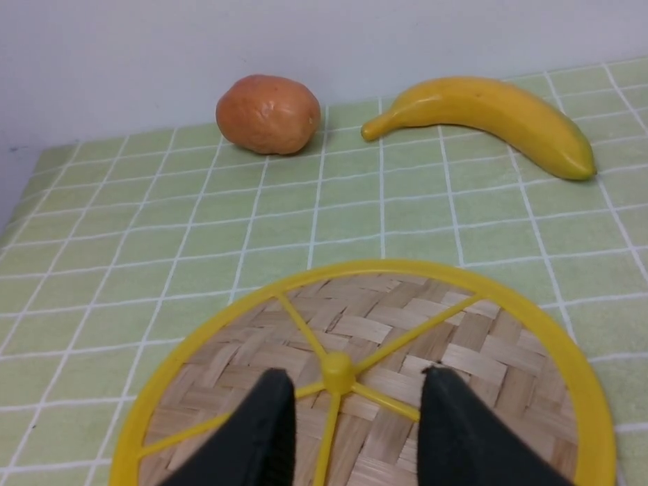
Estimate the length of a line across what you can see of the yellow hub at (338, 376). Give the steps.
Actual size ≈ 1.9 cm
Edges: (334, 352), (342, 394)
Size in pixels = √((342 - 334)² + (394 - 352)²) = 43 px
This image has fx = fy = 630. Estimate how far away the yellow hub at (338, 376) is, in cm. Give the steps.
Distance = focal length × actual size / size in pixels = 630 × 1.9 / 43 = 27.8 cm
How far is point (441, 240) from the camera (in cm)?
36.5
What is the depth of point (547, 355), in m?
0.278
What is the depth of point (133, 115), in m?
0.537
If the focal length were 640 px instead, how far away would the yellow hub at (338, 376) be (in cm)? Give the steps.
Distance = focal length × actual size / size in pixels = 640 × 1.9 / 43 = 28.3 cm
